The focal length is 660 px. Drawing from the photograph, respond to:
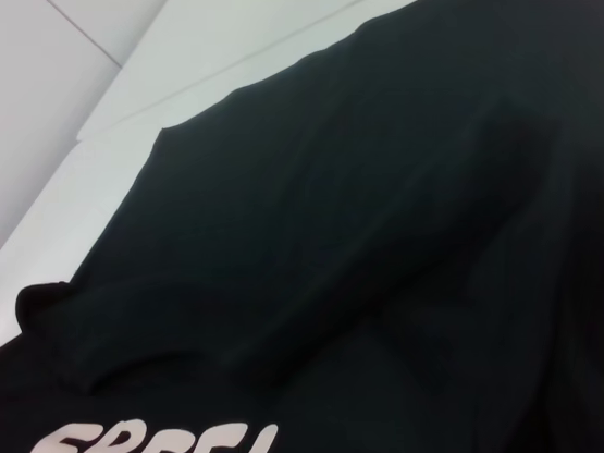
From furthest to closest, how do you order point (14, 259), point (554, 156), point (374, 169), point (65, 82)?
1. point (65, 82)
2. point (14, 259)
3. point (374, 169)
4. point (554, 156)

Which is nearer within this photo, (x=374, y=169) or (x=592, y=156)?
(x=592, y=156)

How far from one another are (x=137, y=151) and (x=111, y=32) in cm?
42.2

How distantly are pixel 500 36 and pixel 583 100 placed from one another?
0.100m

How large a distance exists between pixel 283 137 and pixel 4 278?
0.469 metres

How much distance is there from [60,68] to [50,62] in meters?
0.016

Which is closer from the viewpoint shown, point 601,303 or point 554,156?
point 601,303

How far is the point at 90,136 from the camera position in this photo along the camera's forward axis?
945mm

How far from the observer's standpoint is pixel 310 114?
497mm

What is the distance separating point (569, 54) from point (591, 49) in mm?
11

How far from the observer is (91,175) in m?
0.823

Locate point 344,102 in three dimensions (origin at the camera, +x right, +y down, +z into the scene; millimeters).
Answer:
(30, -88, 469)

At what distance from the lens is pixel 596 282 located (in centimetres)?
25.8

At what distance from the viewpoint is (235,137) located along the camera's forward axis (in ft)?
1.866

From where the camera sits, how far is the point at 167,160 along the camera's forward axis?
0.648 meters

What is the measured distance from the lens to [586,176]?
28.3 centimetres

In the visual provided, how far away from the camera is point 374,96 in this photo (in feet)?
1.476

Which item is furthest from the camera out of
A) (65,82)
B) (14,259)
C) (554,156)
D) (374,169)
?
(65,82)

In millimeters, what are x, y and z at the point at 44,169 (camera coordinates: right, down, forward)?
(-386, -85, 1013)

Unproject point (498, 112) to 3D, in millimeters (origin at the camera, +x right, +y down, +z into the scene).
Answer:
(103, -60, 345)

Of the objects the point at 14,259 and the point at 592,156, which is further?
the point at 14,259

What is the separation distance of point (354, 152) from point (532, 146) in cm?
13.6

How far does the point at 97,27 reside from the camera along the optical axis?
107.8 centimetres
